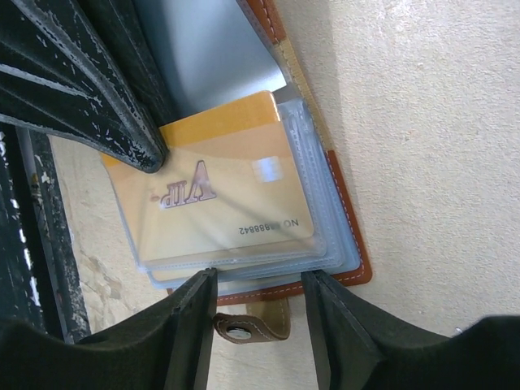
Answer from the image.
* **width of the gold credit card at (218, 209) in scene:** 6 centimeters.
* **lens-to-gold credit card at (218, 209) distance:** 14 centimeters.
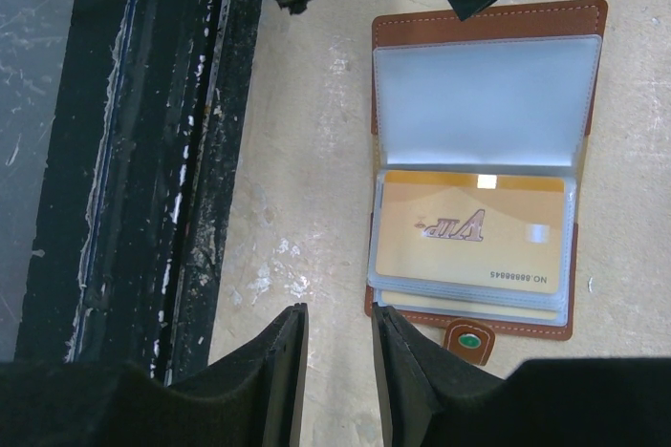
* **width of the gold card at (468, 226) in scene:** 5 centimeters.
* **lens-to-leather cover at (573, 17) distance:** 17 centimeters.
